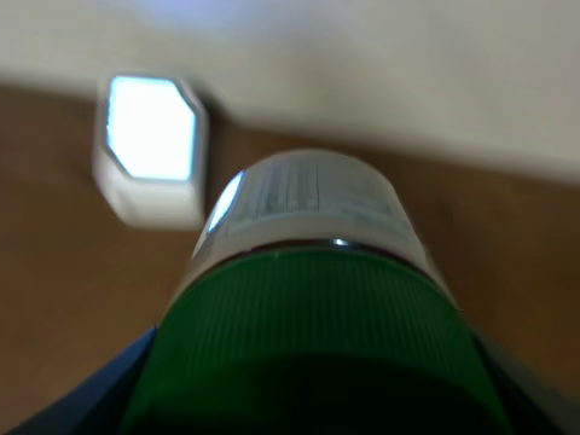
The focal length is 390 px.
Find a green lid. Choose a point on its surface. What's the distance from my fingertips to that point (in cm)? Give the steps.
Where the fingertips would meet: at (304, 359), depth ≈ 9.5 cm
Green lid: at (313, 338), depth ≈ 5.3 cm
Ahead = object depth - fingertip depth = 5.3 - 9.5 = -4.2 cm
Right of the fingertips ≈ 0.1 cm
Down from the fingertips ≈ -1.8 cm
Total distance = √(ahead² + right² + down²) = √((-4.2)² + 0.1² + (-1.8)²) = 4.6 cm
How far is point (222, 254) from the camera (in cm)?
7.2
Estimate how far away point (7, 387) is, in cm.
34.1
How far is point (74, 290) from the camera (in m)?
0.380
